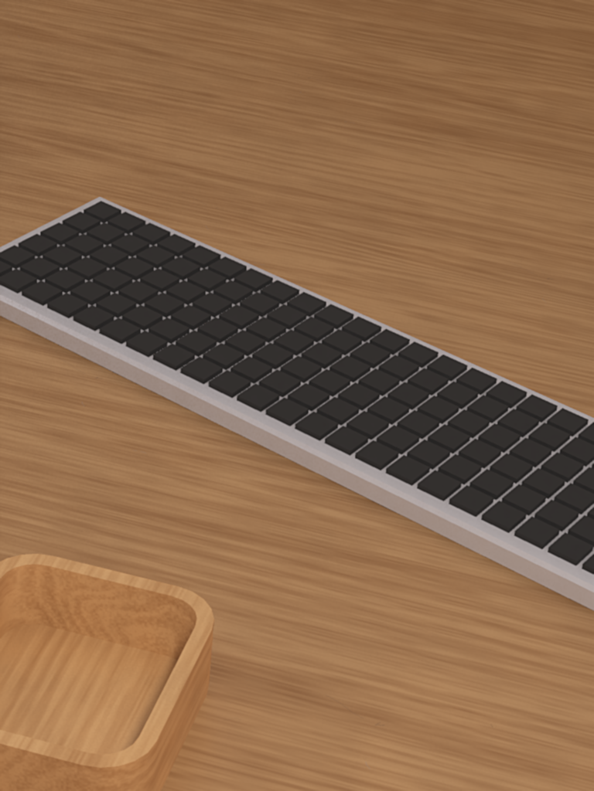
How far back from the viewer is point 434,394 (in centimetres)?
110.7

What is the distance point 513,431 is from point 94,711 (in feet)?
0.978

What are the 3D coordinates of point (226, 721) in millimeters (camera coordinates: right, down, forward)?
(-31, 142, 901)

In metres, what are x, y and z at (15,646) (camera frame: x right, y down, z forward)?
(-0.126, 0.112, 0.925)

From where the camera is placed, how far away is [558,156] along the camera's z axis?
139.0 centimetres

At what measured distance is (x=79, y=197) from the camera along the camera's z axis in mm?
1286

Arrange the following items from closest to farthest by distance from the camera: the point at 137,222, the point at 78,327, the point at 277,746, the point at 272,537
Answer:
the point at 277,746 < the point at 272,537 < the point at 78,327 < the point at 137,222

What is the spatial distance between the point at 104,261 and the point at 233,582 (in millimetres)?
277

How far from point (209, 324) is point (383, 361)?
3.87 inches

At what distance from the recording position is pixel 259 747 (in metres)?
0.889

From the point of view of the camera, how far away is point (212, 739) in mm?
890

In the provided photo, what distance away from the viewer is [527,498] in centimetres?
102.9

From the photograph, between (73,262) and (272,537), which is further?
(73,262)

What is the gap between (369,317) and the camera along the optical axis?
1167 millimetres

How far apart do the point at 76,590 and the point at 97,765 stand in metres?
0.122

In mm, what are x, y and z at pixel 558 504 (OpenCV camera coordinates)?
(129, 54, 1027)

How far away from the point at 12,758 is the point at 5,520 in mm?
201

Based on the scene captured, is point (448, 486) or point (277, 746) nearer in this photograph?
point (277, 746)

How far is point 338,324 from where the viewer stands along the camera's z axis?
1153 millimetres

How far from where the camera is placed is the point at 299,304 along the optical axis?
3.828ft

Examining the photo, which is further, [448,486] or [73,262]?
[73,262]

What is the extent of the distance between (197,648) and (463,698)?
128 millimetres

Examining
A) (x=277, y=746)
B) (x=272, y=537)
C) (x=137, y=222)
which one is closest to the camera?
(x=277, y=746)
